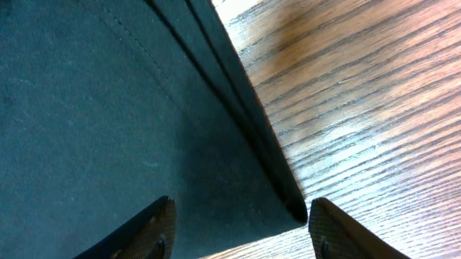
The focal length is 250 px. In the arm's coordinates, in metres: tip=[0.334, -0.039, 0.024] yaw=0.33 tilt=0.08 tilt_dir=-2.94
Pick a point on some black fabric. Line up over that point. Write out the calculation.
Black fabric: pixel (132, 126)
Where the gripper would land: (247, 163)
Offset right in the image ≈ -0.056 m
Offset up in the image ≈ 0.017 m
Image right, in the arm's axes = (cos(yaw), sin(yaw)) = (cos(0.33), sin(0.33)) = (0.946, 0.324)
Image up, in the arm's axes = (-sin(yaw), cos(yaw)) = (-0.324, 0.946)
Move = offset right × image right + offset up × image up = -0.056 × (0.946, 0.324) + 0.017 × (-0.324, 0.946) = (-0.058, -0.002) m
Target = tip + move = (0.334, -0.039) + (-0.058, -0.002) = (0.276, -0.041) m
Distance to move = √((-0.058)² + (-0.002)²) = 0.058 m
Already lined up (within 0.02 m)? 0.058 ≥ 0.02, so no
